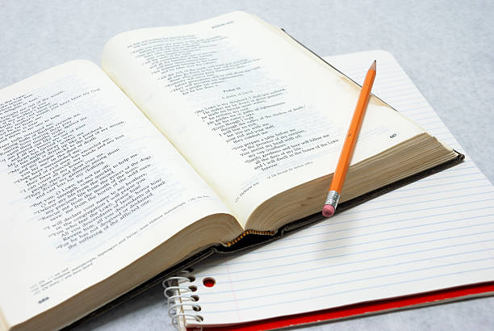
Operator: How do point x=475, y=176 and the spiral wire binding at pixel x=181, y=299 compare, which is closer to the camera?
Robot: the spiral wire binding at pixel x=181, y=299
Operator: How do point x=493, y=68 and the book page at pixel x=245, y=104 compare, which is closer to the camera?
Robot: the book page at pixel x=245, y=104
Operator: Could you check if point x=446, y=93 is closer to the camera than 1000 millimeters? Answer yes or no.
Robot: yes
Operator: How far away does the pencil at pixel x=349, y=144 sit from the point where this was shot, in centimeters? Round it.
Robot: 52 centimeters
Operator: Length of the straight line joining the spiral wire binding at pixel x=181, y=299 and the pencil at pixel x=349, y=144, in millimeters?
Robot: 153 millimeters
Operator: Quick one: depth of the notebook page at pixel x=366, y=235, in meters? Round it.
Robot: 0.52 meters
